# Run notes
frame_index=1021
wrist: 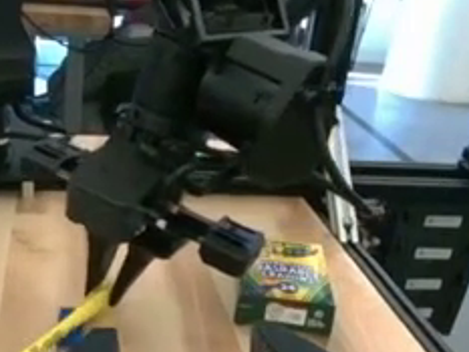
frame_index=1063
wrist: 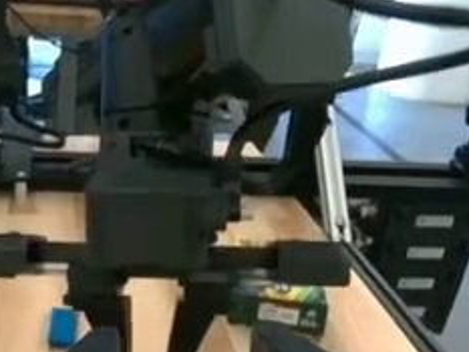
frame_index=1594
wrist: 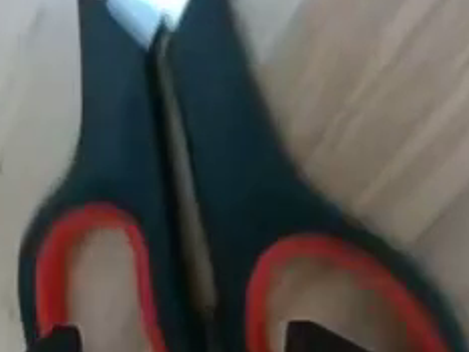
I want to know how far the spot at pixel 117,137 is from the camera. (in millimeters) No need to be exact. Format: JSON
{"answer_mm": 116}
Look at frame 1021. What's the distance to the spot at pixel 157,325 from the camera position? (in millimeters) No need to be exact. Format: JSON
{"answer_mm": 487}
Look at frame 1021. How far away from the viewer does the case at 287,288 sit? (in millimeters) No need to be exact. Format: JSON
{"answer_mm": 508}
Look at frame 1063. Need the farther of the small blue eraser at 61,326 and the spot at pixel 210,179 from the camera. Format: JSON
{"answer": "small blue eraser at 61,326"}
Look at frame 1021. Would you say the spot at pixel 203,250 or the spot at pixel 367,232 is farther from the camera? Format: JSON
{"answer": "spot at pixel 367,232"}
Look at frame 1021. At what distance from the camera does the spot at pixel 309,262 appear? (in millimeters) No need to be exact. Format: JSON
{"answer_mm": 552}
